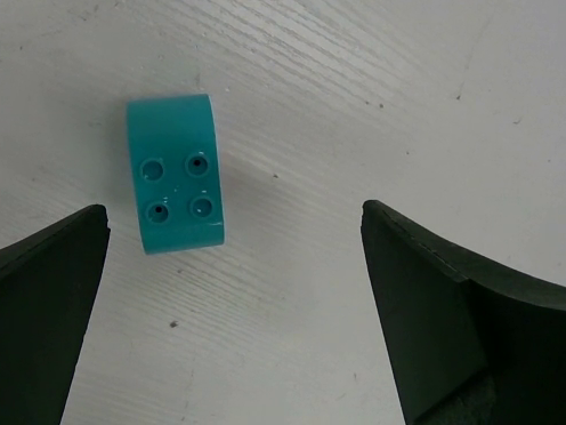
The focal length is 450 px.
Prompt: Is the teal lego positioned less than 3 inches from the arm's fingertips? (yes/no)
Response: Yes

